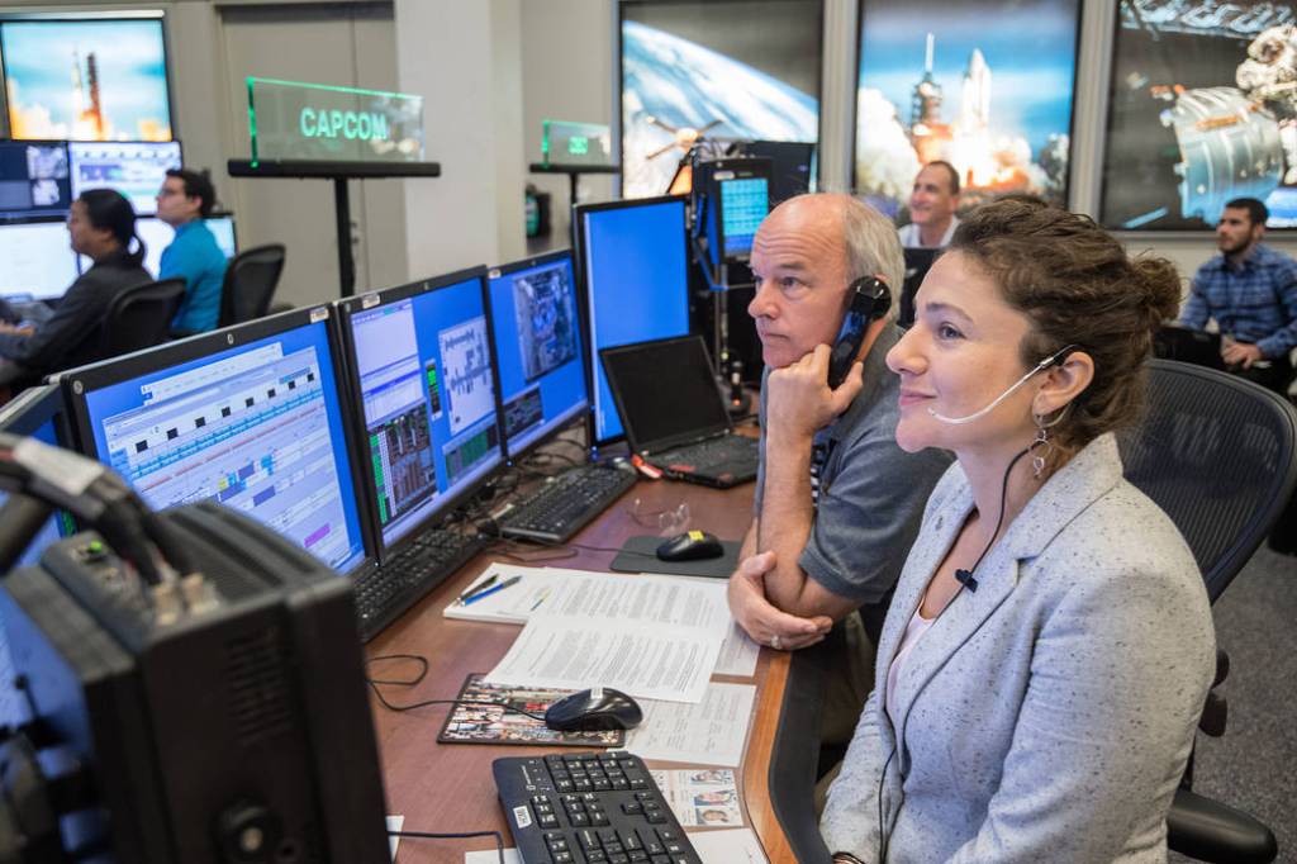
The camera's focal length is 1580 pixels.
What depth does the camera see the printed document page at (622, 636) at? approximately 6.4 ft
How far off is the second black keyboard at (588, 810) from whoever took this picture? approximately 5.1 ft
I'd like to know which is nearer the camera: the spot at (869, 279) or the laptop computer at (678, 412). the spot at (869, 279)
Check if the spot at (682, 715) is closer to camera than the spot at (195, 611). no
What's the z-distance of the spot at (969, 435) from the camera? approximately 5.7 ft
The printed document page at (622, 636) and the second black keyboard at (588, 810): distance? approximately 1.4 ft
